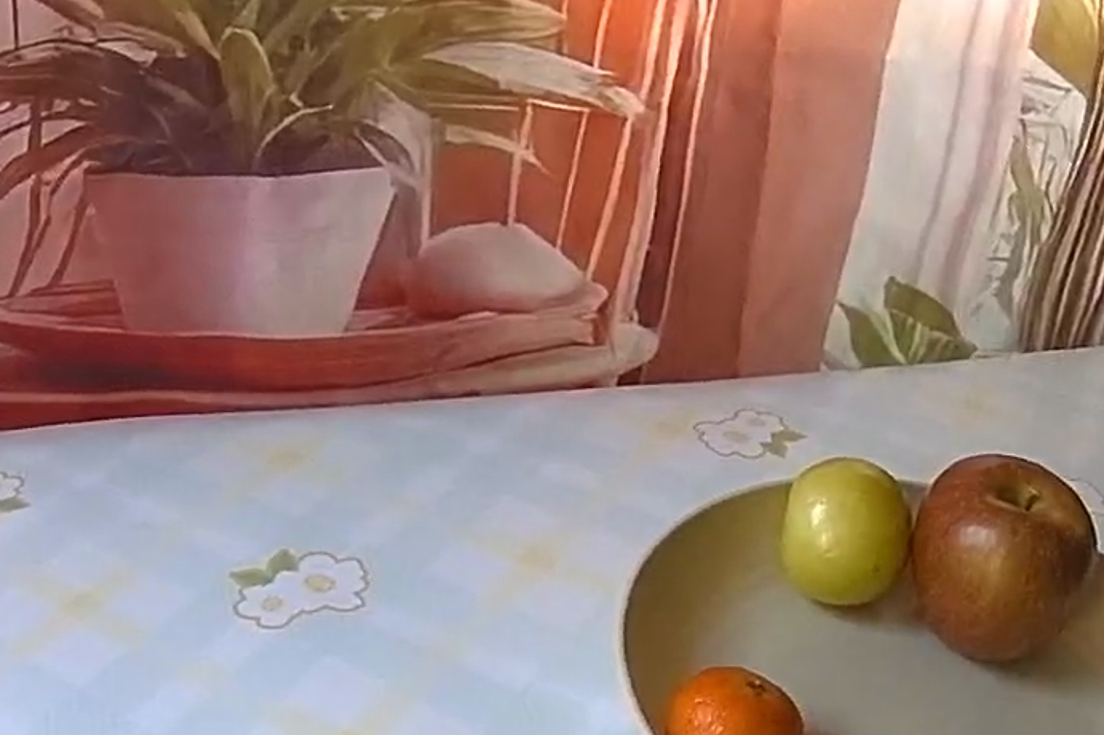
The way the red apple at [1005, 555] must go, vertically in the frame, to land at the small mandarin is down.
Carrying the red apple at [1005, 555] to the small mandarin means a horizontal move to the left in the frame.
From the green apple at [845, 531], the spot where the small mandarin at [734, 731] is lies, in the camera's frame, 0.045 m left, 0.052 m down and 0.068 m back.
